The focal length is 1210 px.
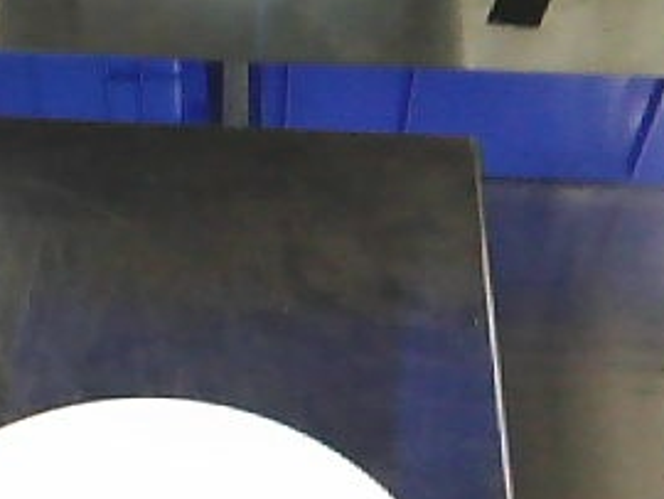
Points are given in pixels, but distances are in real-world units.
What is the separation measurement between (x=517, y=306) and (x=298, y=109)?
10.10 inches

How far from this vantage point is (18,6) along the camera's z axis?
43.7cm

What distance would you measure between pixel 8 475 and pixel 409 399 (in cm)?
13.3

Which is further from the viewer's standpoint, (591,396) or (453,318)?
(591,396)

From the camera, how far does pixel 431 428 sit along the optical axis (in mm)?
401

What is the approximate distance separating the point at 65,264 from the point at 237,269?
2.48 inches

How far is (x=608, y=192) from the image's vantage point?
1.113 metres

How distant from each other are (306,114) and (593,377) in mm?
301

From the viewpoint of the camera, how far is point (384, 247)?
45.5 cm

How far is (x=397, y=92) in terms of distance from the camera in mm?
946

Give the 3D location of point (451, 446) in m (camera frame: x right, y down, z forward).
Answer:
(0.038, 0.063, 0.397)

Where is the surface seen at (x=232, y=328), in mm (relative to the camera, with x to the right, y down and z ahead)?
(-35, 27, 423)

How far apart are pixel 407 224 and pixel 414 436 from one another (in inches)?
3.77

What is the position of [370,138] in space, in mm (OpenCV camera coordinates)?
(15, -45, 496)

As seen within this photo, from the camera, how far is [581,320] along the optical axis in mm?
1007

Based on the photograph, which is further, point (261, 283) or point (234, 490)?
point (261, 283)

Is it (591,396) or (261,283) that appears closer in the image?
(261,283)

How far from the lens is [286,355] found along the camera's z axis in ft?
1.367

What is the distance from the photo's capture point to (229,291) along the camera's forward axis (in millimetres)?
434

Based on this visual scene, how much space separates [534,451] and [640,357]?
0.130m

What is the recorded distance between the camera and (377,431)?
39.8 centimetres

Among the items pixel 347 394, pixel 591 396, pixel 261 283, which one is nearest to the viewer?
pixel 347 394

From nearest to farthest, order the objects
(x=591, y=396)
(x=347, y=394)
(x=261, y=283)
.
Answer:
(x=347, y=394), (x=261, y=283), (x=591, y=396)
